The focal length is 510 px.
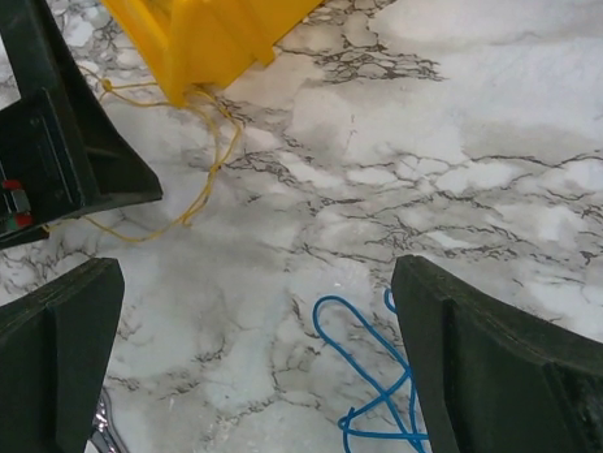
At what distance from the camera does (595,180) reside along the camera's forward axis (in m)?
0.222

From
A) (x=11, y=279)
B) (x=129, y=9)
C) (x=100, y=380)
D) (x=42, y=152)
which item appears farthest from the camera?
(x=11, y=279)

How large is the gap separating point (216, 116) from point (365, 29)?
9.8 cm

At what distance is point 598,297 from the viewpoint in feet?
0.694

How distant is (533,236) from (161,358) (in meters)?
0.190

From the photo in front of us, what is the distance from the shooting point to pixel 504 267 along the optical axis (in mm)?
225

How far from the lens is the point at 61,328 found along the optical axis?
107 millimetres

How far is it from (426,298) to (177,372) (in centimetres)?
17.6

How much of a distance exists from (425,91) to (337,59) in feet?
0.175

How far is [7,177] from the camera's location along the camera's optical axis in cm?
20.5

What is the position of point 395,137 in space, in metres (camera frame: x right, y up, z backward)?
(0.047, 0.045, -0.256)

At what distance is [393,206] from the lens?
248mm

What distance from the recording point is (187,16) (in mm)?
228

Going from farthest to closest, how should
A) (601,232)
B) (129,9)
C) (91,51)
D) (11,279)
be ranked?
(91,51) → (11,279) → (129,9) → (601,232)

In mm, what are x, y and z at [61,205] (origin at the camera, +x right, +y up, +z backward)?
(-95, 8, -197)

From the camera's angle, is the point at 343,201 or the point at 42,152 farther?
the point at 343,201

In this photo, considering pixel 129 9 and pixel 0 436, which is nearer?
pixel 0 436

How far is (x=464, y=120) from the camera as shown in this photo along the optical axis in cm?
24.7

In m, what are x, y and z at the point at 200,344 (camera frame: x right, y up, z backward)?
(-0.052, -0.060, -0.262)

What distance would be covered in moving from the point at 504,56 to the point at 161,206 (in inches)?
7.79

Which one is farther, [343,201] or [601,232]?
[343,201]

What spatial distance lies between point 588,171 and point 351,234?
0.107 metres

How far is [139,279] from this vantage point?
0.930ft
